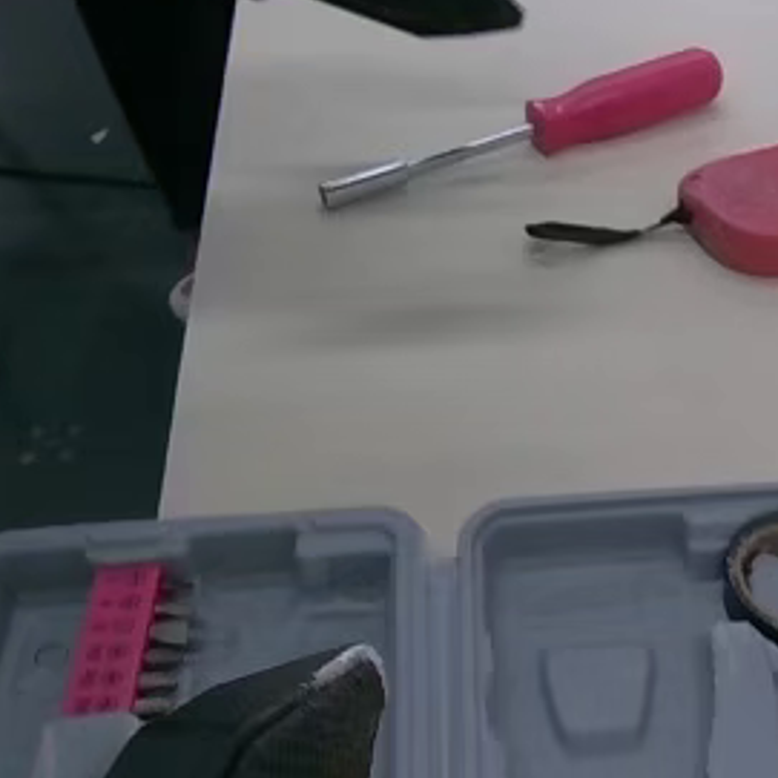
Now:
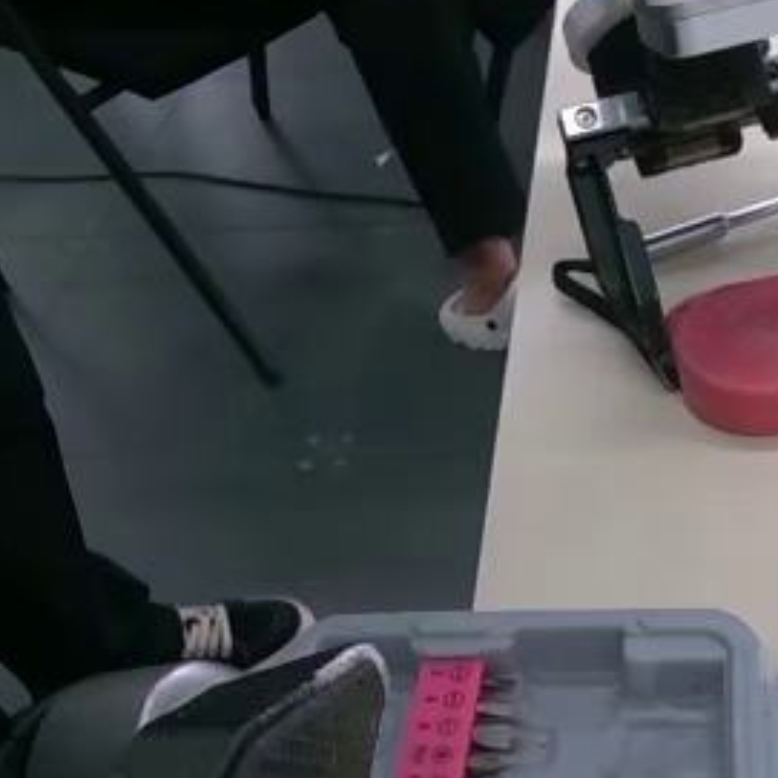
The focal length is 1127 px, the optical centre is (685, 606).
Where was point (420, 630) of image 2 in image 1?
[95, 540]
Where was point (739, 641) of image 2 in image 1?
[403, 532]
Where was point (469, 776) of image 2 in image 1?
[145, 669]
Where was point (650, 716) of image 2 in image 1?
[325, 608]
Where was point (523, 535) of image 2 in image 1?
[206, 459]
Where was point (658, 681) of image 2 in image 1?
[331, 575]
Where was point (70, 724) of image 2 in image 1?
out of view
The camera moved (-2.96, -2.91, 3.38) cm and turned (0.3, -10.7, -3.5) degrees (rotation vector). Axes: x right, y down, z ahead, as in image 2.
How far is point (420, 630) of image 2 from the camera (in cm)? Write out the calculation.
Match in image 1: (95, 540)
Lens distortion: small
With the camera's turn undone = (95, 540) rotated by (-0.3, 10.7, 3.5) degrees = (346, 523)
Disparity in y = 523 − 630 = -107 px
Pixels from centre = 523 − 606 = -83 px
Depth = (focal length × move down − pixels from centre × move ahead) / disparity = (1127 × (-2.91) − (-83) × 3.38) / (-107) = (-3279.57 − (-280.54)) / (-107) = -2999.03 / (-107) = 28.0 cm
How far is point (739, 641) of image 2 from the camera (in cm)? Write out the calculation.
Match in image 1: (403, 532)
Lens distortion: small
With the camera's turn undone = (403, 532) rotated by (-0.3, 10.7, 3.5) degrees = (624, 530)
Disparity in x = 624 − 739 = -115 px
Pixels from centre = 624 − 685 = -61 px
Depth = (focal length × move right − pixels from centre × move ahead) / disparity = (1127 × (-2.96) − (-61) × 3.38) / (-115) = (-3335.92 − (-206.18)) / (-115) = -3129.74 / (-115) = 27.2 cm
